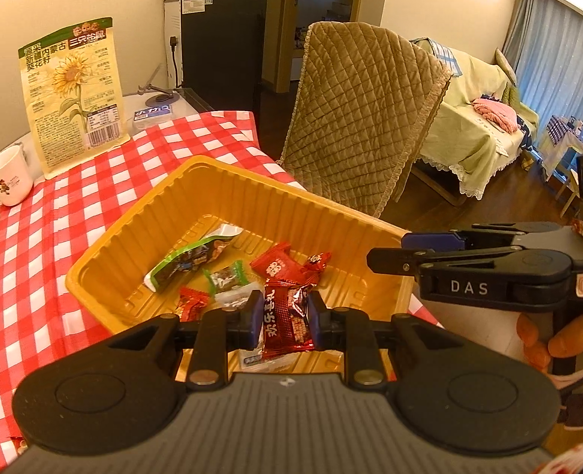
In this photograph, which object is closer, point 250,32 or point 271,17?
point 250,32

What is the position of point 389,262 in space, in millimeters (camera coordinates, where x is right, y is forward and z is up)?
(71, 193, -18)

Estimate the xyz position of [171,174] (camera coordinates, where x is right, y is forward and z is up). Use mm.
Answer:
(-134, 289, 69)

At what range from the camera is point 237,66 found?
81.5 centimetres

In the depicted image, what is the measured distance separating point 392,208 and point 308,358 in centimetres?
149.1

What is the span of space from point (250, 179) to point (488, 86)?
3.206m

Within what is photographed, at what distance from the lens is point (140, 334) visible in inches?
3.15

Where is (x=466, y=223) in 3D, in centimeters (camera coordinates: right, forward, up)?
(114.3, 157.1, 8.2)

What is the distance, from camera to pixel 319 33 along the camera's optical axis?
0.635 m

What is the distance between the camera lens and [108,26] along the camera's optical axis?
0.313 metres

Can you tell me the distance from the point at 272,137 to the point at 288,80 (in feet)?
3.350

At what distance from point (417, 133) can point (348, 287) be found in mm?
483

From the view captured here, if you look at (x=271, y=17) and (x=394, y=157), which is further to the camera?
(x=271, y=17)

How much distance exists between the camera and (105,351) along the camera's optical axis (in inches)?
2.43

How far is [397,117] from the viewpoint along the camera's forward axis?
0.603 metres

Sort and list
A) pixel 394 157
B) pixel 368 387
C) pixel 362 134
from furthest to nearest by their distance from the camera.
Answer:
pixel 362 134 → pixel 394 157 → pixel 368 387

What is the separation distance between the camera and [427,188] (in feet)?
5.691

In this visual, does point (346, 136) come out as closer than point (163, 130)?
No

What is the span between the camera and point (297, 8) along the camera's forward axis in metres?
1.929

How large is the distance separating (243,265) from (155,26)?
1.072 metres

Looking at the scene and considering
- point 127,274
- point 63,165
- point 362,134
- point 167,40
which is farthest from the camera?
point 167,40

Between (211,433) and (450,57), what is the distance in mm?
2205

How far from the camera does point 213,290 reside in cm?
25.9
